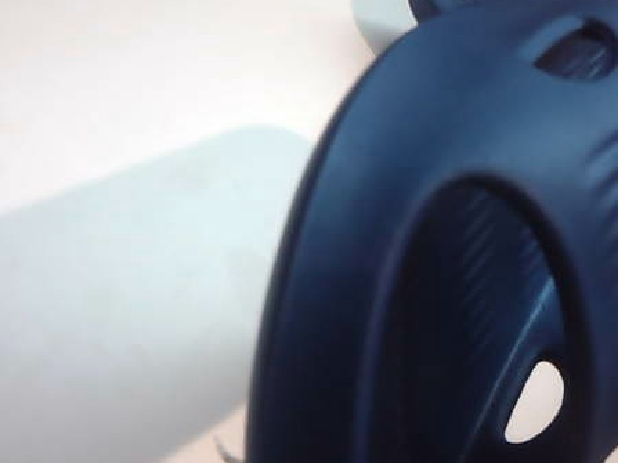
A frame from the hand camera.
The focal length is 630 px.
Prompt: The surface at 97,223 is how far from the surface at 593,183?
A: 17.9 cm
B: 27.0 cm
Response: B

Prompt: I want to know how far the surface at 173,391 is from the surface at 114,195.
A: 25.8 cm
B: 16.4 cm
C: 10.5 cm
Response: C

Prompt: How far back from the lens is the surface at 593,183?
A: 2.8 cm
B: 18.3 cm
C: 5.3 cm
D: 9.9 cm
Response: D

Prompt: the depth at the surface at 173,391?
A: 14.4 cm
B: 30.6 cm
C: 65.0 cm
D: 6.8 cm
Response: B

Prompt: Verify: the surface at 101,418 has smaller depth from the camera than the surface at 114,195.
A: No
B: Yes
Response: B

Prompt: What's the distance from my viewpoint to the surface at 97,223?
A: 4.0 cm
B: 16.1 cm
C: 32.2 cm
D: 8.0 cm
Response: C

Prompt: Quick one: depth of the surface at 109,104?
A: 55.5 cm
B: 35.4 cm
C: 136.4 cm
D: 87.0 cm
Response: B

Prompt: What's the depth to the surface at 18,39?
A: 16.7 cm
B: 34.3 cm
Response: B

